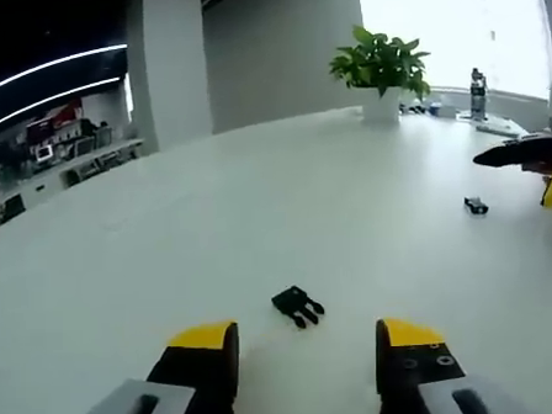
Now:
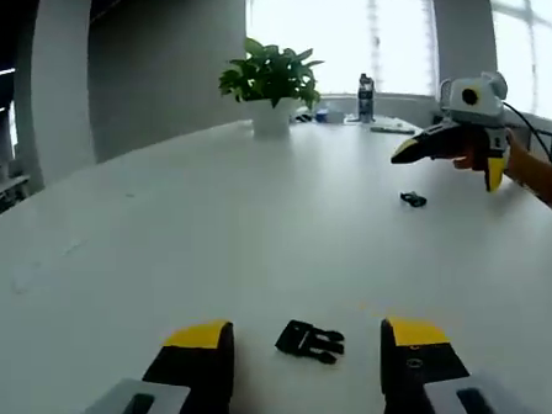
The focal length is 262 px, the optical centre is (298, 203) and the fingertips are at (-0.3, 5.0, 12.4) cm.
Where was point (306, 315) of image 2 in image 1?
[309, 287]
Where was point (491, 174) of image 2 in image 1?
[551, 187]
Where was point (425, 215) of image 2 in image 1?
[487, 224]
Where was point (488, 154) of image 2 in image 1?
out of view
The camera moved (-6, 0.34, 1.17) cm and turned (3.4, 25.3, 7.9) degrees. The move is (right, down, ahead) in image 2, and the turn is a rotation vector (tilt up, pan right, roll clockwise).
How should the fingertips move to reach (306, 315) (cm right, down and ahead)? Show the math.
Same point in image 1: (309, 287)
Lens distortion: small
Without the rotation = (309, 287) rotated by (-3.4, -25.3, -7.9) degrees = (201, 318)
Disparity in x = 201 − 306 = -105 px
Pixels from centre = 201 − 298 = -97 px
Depth = (focal length × move right − pixels from centre × move ahead) ÷ disparity = (262 × (-6) − (-97) × 1.17) ÷ (-105) = (-1572 − (-113.49)) ÷ (-105) = -1458.51 ÷ (-105) = 13.9 cm
Right of the camera ≈ 0.4 cm
Down from the camera ≈ 6.4 cm
From the fingertips = (right, down, depth) − fingertips = (0.4, 6.4, 13.9) − (-0.3, 5.0, 12.4) = (0.7, 1.4, 1.5) cm
If I closed now, would that point be between the fingertips? maybe
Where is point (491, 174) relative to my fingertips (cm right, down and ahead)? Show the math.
Same point in image 1: (551, 187)
Lens distortion: too large to triangulate
Depth ≈ 21.7 cm
Right of the camera ≈ 20.0 cm
Down from the camera ≈ -3.0 cm
From the fingertips = (right, down, depth) − fingertips = (20.0, -3.0, 21.7) − (-0.3, 5.0, 12.4) = (20.3, -8.0, 9.3) cm
If I closed now, would that point be between the fingertips? no
